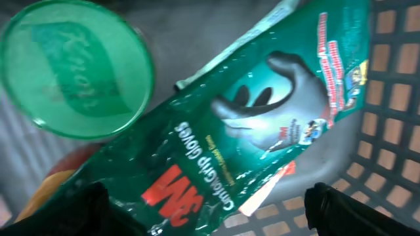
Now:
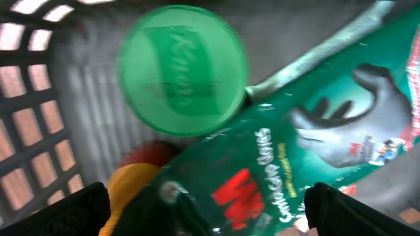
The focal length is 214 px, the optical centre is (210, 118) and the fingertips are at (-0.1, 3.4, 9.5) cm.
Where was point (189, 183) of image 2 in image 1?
[113, 187]
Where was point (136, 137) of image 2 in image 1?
[68, 144]
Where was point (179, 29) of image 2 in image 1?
[66, 25]
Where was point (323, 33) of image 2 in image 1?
[248, 24]
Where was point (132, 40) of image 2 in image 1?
[8, 39]
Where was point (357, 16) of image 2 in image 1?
[274, 7]
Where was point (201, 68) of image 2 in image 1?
[100, 66]
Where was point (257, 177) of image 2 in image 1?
[188, 171]
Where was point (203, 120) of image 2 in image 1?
[114, 120]
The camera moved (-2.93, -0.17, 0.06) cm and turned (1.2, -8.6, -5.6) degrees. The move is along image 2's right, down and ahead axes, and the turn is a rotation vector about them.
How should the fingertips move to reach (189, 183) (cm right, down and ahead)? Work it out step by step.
Match in image 1: (113, 187)
Lens distortion: small
Corrected for the turn = (113, 187) rotated by (-1.2, 8.6, 5.6) degrees = (143, 180)
Parallax in x = 143 − 189 = -46 px
Pixels from centre = 143 − 210 = -67 px
Depth = (focal length × move right − pixels from centre × move ahead) ÷ parallax = (214 × (-2.93) − (-67) × 0.06) ÷ (-46) = (-627.02 − (-4.02)) ÷ (-46) = -623 ÷ (-46) = 13.5 cm
Right of the camera = (x − centre x) × depth ÷ focal length = (189 − 210) × 13.5 ÷ 214 = -1.3 cm
Down from the camera = (y − centre y) × depth ÷ focal length = (183 − 118) × 13.5 ÷ 214 = 4.1 cm
From the fingertips = (right, down, depth) − fingertips = (-1.3, 4.1, 13.5) − (-0.1, 3.4, 9.5) = (-1.2, 0.7, 4.0) cm
Would the fingertips close on that exact spot? no
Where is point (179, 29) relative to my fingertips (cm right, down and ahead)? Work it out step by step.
Match in image 1: (66, 25)
Lens distortion: small
Corrected for the turn = (66, 25) rotated by (-1.2, 8.6, 5.6) degrees = (118, 26)
Parallax in x = 118 − 179 = -61 px
Pixels from centre = 118 − 210 = -92 px
Depth = (focal length × move right − pixels from centre × move ahead) ÷ parallax = (214 × (-2.93) − (-92) × 0.06) ÷ (-61) = (-627.02 − (-5.52)) ÷ (-61) = -621.5 ÷ (-61) = 10.2 cm
Right of the camera = (x − centre x) × depth ÷ focal length = (179 − 210) × 10.2 ÷ 214 = -1.5 cm
Down from the camera = (y − centre y) × depth ÷ focal length = (29 − 118) × 10.2 ÷ 214 = -4.2 cm
From the fingertips = (right, down, depth) − fingertips = (-1.5, -4.2, 10.2) − (-0.1, 3.4, 9.5) = (-1.4, -7.6, 0.7) cm
Would the fingertips close on that exact spot? no
